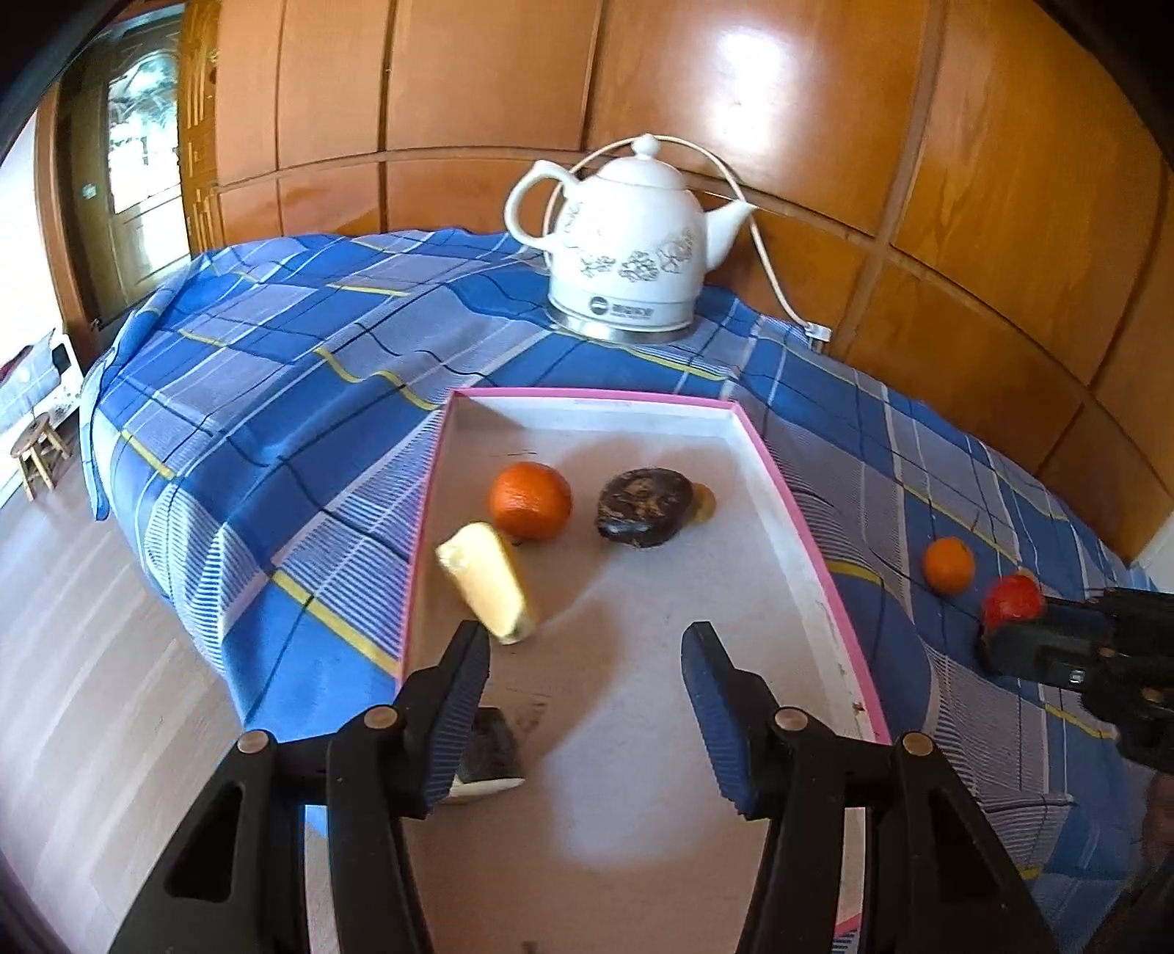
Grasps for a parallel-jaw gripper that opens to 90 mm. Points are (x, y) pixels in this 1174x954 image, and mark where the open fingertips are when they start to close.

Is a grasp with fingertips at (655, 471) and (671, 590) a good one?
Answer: Yes

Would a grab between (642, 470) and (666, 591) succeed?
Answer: Yes

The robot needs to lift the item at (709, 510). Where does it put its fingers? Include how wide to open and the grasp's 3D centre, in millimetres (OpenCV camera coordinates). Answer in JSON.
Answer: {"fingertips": [[596, 476], [686, 572]], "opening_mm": 76, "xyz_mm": [29, 5, 232]}

